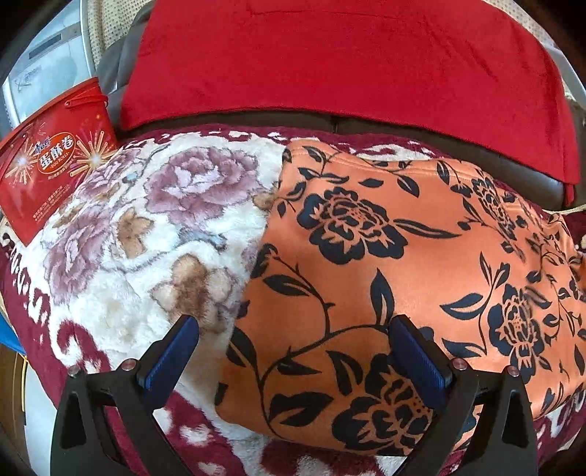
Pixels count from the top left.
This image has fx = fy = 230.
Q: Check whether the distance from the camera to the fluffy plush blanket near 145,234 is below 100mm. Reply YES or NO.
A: NO.
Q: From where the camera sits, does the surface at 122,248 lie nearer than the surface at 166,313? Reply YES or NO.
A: NO.
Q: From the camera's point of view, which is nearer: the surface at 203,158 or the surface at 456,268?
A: The surface at 456,268.
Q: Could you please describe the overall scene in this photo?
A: An orange cloth with a black floral and leaf pattern lies on a plush, flower-patterned covering in white, mauve and dark red. Behind it, a bright red cloth is draped over a dark backrest, and a red container with printed writing stands to the left. Two dark gripper fingers with blue inner pads reach in from the bottom of the view.
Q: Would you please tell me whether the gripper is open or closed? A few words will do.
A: The gripper is open.
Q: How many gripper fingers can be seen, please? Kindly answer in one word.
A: Two
